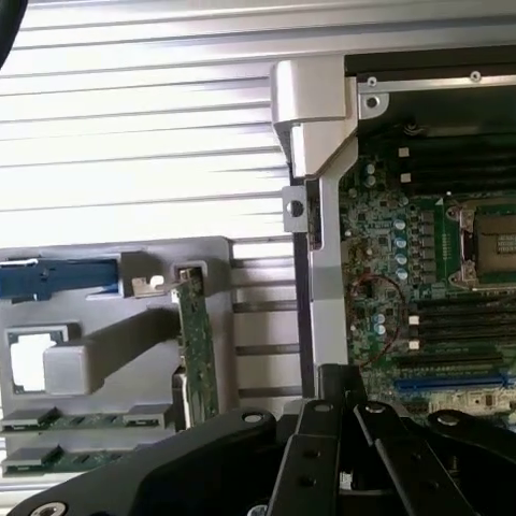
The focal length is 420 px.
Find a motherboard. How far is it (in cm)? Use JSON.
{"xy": [497, 253], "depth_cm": 35.2}
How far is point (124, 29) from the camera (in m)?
0.37
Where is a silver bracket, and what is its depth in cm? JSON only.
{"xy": [294, 196], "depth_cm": 22.3}
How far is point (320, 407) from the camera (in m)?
0.11
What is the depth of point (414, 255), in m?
0.35
